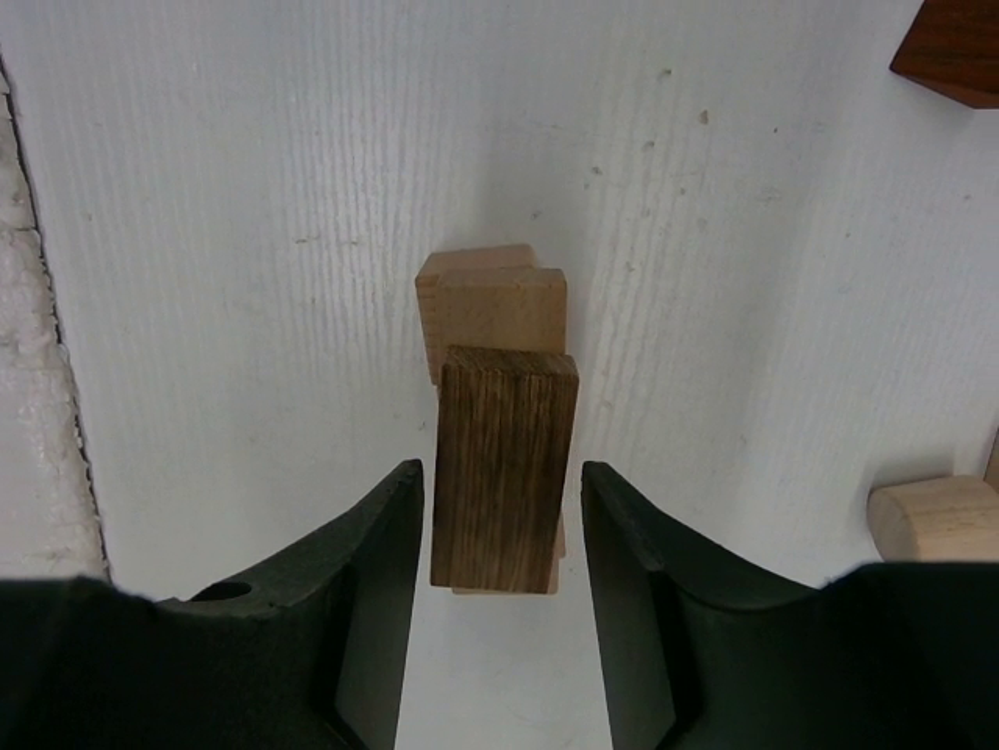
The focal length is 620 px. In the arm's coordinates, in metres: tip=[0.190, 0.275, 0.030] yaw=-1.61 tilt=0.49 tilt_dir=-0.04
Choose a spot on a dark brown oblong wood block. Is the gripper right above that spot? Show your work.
Dark brown oblong wood block: pixel (508, 402)
Where the gripper would land: (506, 458)
Error right in the image ≈ 0.000 m
Error up in the image ≈ 0.019 m
Image right, in the arm's axes = (cos(yaw), sin(yaw)) = (cos(-1.61), sin(-1.61)) = (-0.039, -0.999)
Image up, in the arm's axes = (-sin(yaw), cos(yaw)) = (0.999, -0.039)
Move = error right · image right + error up · image up = 0.000 · (-0.039, -0.999) + 0.019 · (0.999, -0.039) = (0.019, -0.001) m
Goal = tip + move = (0.190, 0.275) + (0.019, -0.001) = (0.209, 0.274) m
Length of the move = √(0.019² + (-0.001)²) = 0.019 m
Lined up (within 0.02 m)? 0.019 < 0.02, so yes
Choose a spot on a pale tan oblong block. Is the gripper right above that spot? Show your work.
Pale tan oblong block: pixel (938, 519)
Where the gripper would land: (506, 458)
Error right in the image ≈ 0.133 m
Error up in the image ≈ -0.036 m
Image right, in the arm's axes = (cos(yaw), sin(yaw)) = (cos(-1.61), sin(-1.61)) = (-0.039, -0.999)
Image up, in the arm's axes = (-sin(yaw), cos(yaw)) = (0.999, -0.039)
Move = error right · image right + error up · image up = 0.133 · (-0.039, -0.999) + (-0.036) · (0.999, -0.039) = (-0.041, -0.131) m
Goal = tip + move = (0.190, 0.275) + (-0.041, -0.131) = (0.149, 0.144) m
Length of the move = √((-0.041)² + (-0.131)²) = 0.137 m
Lined up (within 0.02 m)? 0.137 ≥ 0.02, so no
